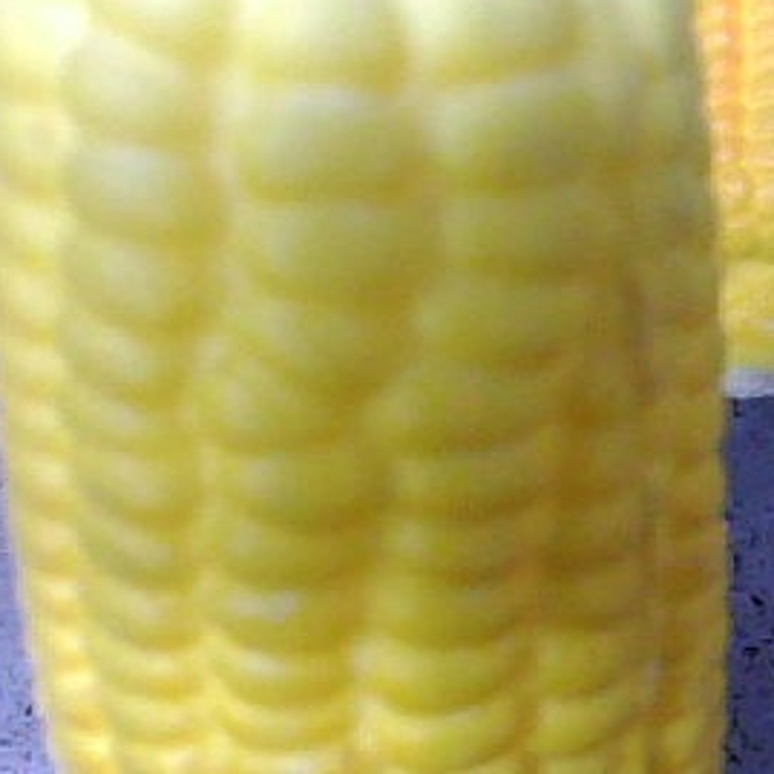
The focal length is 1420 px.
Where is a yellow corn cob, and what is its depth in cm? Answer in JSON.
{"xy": [343, 174], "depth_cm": 6.5}
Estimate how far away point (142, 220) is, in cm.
6.7
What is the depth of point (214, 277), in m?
0.068
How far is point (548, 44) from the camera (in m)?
0.066
